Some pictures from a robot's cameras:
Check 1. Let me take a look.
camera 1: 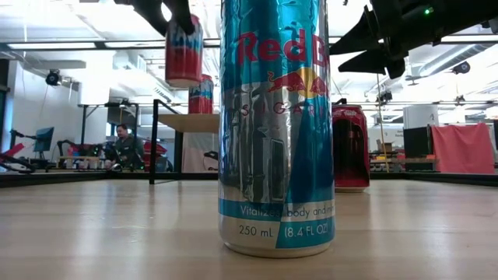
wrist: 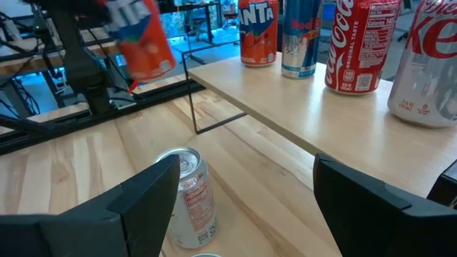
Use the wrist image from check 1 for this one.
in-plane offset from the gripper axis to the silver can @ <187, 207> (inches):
left by 2.1 and down by 4.4
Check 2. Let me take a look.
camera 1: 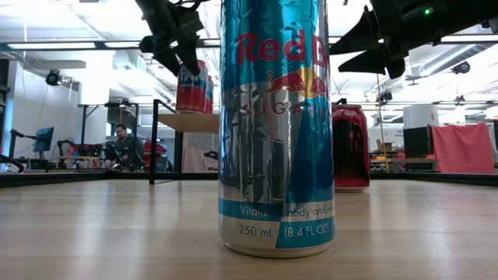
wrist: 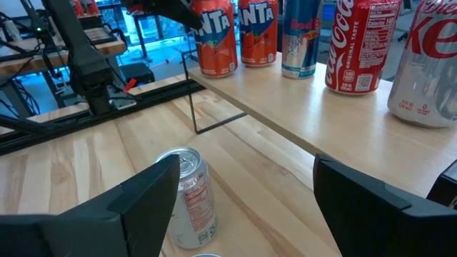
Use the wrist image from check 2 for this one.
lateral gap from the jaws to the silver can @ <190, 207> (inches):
left by 2.0
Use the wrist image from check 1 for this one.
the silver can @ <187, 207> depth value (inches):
9.8
